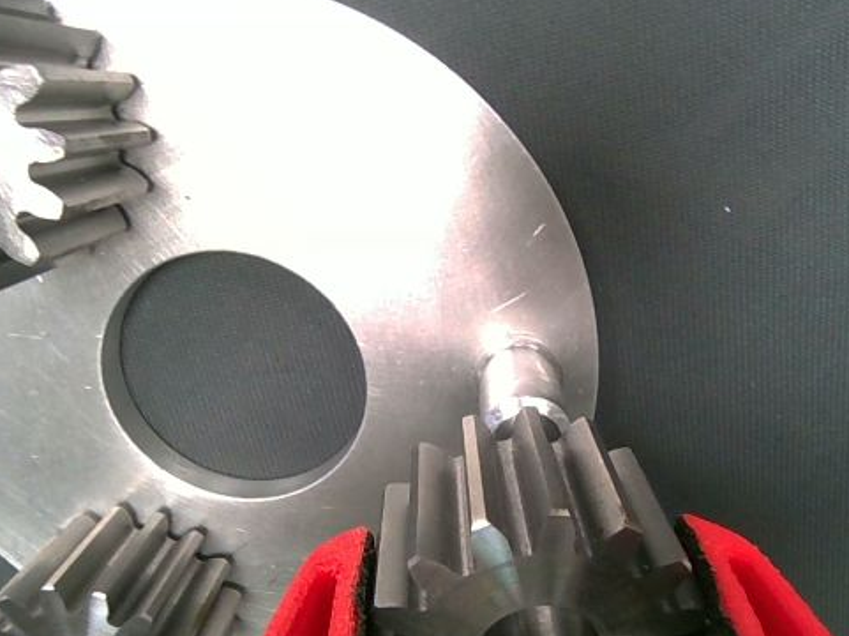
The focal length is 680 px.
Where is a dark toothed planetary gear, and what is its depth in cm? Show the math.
Location: (535, 587)
Edge pixels: (379, 578), (694, 594)
Size in pixels = sqrt((694 - 379)**2 + (594 - 578)**2) = 315 px
Real size ~ 3.9 cm
Distance from the camera = focal length * real size / size in pixels = 680 * 3.9 / 315 = 8.4 cm
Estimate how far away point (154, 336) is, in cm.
13.4
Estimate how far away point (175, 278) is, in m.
0.129
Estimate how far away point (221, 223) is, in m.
0.120
